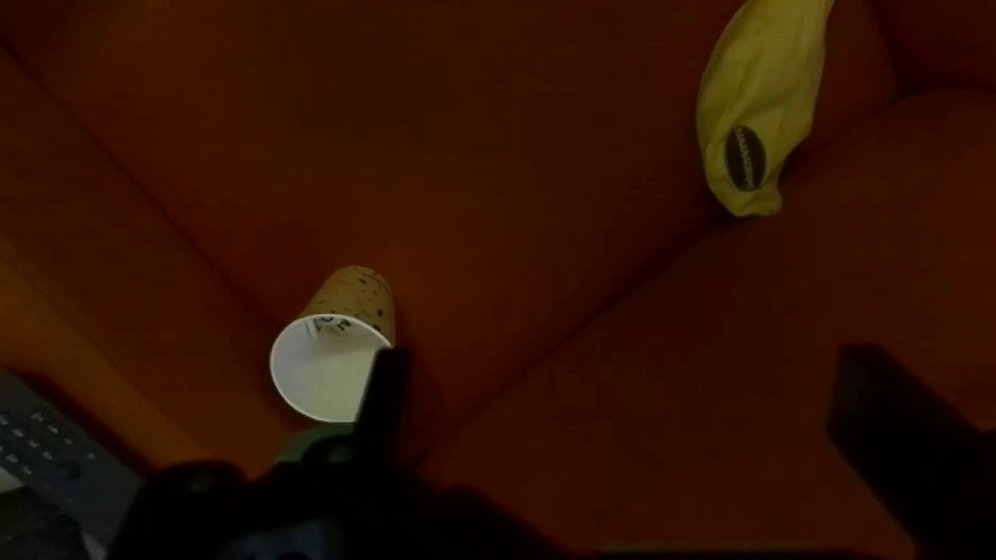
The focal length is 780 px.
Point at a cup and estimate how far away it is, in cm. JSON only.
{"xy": [331, 367], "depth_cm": 55.0}
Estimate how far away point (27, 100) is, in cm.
53.0
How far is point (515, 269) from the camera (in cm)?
64.9
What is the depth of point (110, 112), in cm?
57.0
